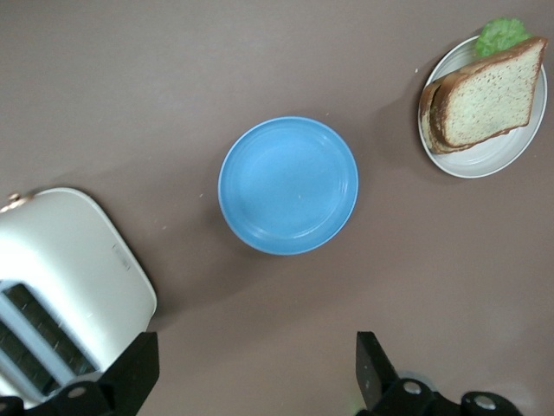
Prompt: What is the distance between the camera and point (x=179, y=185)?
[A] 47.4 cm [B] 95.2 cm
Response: [A] 47.4 cm

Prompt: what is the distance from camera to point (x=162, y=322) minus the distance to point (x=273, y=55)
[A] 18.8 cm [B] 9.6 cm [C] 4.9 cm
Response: [B] 9.6 cm

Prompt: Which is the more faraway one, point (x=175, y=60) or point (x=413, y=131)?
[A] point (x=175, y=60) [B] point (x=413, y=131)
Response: [B] point (x=413, y=131)

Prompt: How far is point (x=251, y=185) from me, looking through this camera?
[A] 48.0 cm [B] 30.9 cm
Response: [A] 48.0 cm

